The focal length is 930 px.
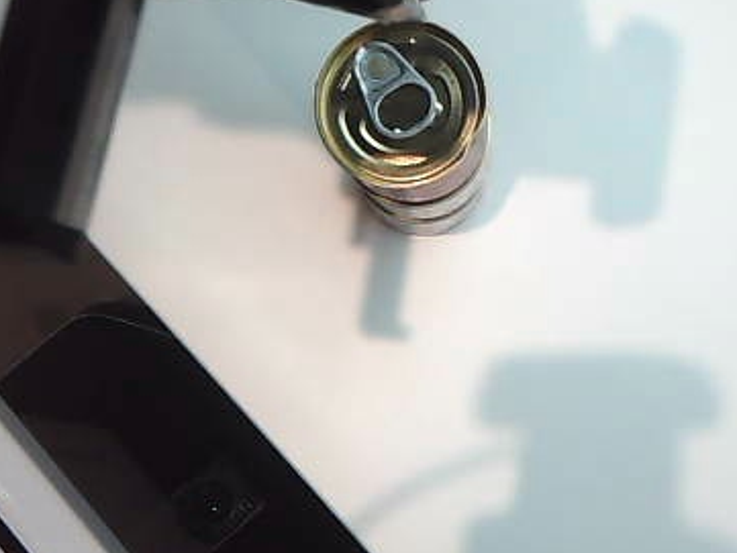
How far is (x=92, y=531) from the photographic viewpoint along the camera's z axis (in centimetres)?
39.9

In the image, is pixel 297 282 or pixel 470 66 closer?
pixel 470 66

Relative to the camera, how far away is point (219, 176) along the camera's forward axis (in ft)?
1.315

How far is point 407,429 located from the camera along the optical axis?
15.00 inches

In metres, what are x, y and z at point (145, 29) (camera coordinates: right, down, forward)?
(-0.096, -0.107, 0.409)

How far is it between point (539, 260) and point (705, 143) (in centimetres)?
8.6

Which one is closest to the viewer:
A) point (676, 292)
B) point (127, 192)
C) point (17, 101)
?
point (17, 101)

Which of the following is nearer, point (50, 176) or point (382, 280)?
point (50, 176)

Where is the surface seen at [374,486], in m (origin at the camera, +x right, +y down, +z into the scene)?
(0.003, 0.086, 0.380)

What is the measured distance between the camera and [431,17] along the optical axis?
0.400 metres

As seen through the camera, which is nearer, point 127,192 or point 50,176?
point 50,176

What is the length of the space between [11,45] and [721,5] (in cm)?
32.9

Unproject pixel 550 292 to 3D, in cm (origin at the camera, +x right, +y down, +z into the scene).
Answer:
(7.6, 0.7, 38.2)

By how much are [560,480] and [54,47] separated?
28.6 centimetres

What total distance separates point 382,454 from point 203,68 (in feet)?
0.598

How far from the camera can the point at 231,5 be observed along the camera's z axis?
40.8 centimetres

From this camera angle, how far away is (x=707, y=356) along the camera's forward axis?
37.2 cm

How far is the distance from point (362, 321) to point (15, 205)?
0.253 m

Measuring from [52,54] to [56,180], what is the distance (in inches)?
0.75

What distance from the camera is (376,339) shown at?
387mm

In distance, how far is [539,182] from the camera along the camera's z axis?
387 millimetres

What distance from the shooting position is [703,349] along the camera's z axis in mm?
373

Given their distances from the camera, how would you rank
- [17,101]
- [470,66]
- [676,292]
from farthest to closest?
1. [676,292]
2. [470,66]
3. [17,101]
